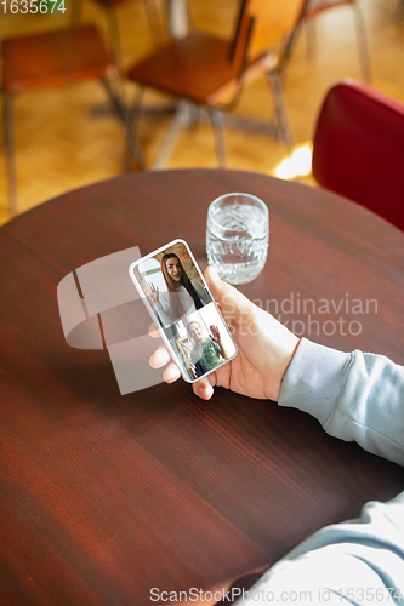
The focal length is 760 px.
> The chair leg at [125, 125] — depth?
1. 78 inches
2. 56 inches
1. 78 inches
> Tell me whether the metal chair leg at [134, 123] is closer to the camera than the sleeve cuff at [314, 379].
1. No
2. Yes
1. No
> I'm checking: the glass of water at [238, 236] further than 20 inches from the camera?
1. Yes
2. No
1. Yes
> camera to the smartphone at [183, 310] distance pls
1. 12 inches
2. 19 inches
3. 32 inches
3. 32 inches
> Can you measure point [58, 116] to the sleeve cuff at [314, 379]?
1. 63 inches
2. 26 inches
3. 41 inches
1. 63 inches
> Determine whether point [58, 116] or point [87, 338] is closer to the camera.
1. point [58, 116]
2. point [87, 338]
2. point [87, 338]
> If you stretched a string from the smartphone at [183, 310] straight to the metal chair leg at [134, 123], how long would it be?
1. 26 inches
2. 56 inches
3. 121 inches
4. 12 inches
2. 56 inches
